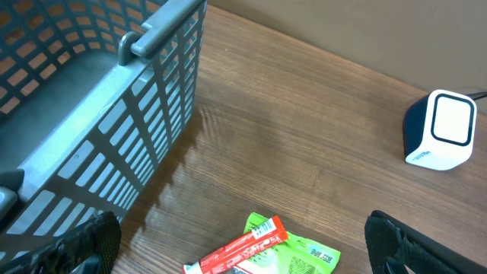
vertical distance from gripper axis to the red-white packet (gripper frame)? Down: 19.6 centimeters.
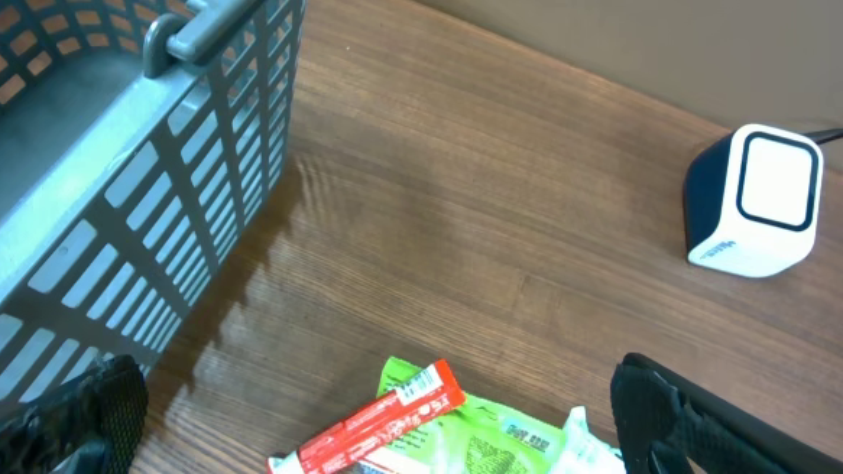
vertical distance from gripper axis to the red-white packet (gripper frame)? Down: 19.4 centimeters.
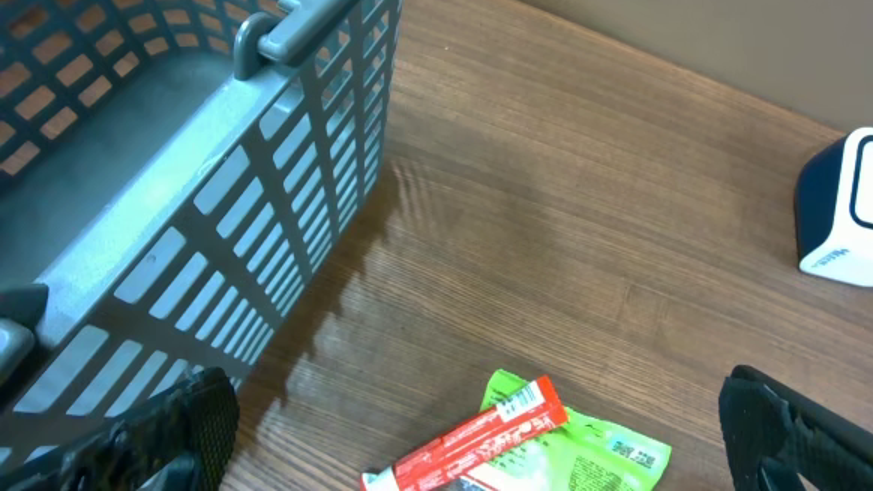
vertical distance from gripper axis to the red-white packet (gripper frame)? Down: 19.6 centimeters.
